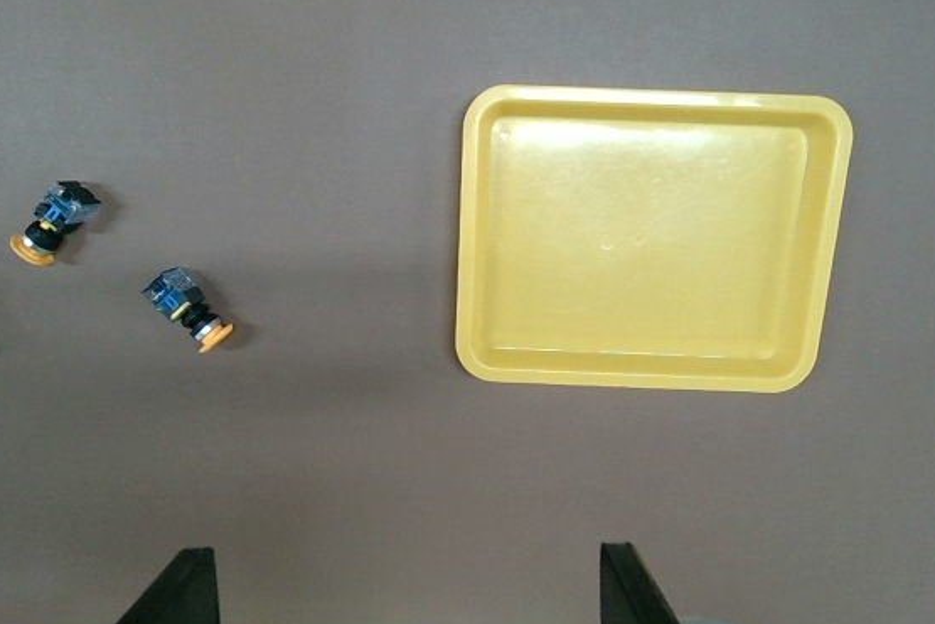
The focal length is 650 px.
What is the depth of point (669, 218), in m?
0.60
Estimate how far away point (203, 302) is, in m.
0.61
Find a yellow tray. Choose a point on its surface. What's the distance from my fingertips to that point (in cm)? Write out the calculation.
Where the fingertips would meet: pixel (408, 555), depth ≈ 16.4 cm
Yellow tray: pixel (647, 231), depth ≈ 60.1 cm
Forward = object depth - fingertip depth = 60.1 - 16.4 = 43.7 cm
Right of the fingertips ≈ 19.1 cm
Down from the fingertips ≈ -13.9 cm
Straight-line distance = sqrt(forward^2 + right^2 + down^2) = sqrt(43.7^2 + 19.1^2 + (-13.9)^2) = 49.7 cm
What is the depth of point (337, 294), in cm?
62.5
